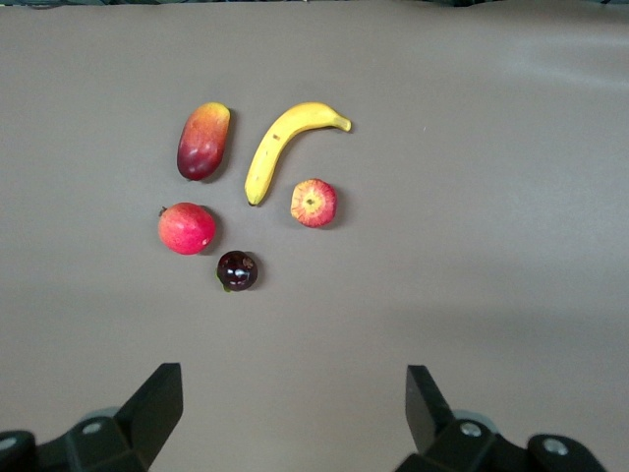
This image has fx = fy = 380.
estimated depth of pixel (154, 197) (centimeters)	61.6
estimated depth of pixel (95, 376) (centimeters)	63.7
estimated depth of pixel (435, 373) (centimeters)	57.7
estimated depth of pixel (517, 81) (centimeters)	55.1
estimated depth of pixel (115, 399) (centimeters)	63.5
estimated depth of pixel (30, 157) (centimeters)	63.4
